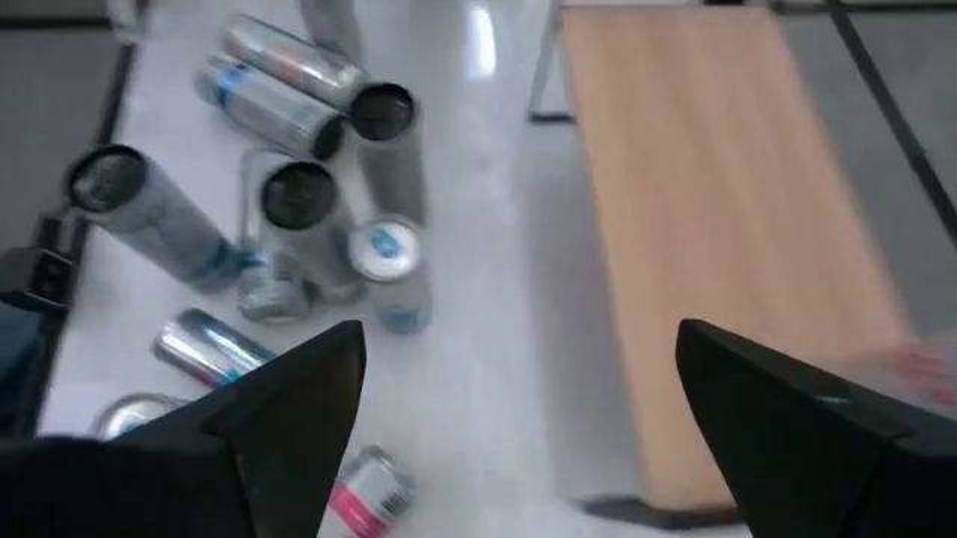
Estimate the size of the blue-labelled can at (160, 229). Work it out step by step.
True size: about 15.2 cm
Endpoints: (87, 156), (219, 288)
Size in the image = sqrt((219 - 87)^2 + (288 - 156)^2) = 187 px
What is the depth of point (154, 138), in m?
0.522
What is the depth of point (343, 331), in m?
0.097
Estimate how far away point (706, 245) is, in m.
0.337
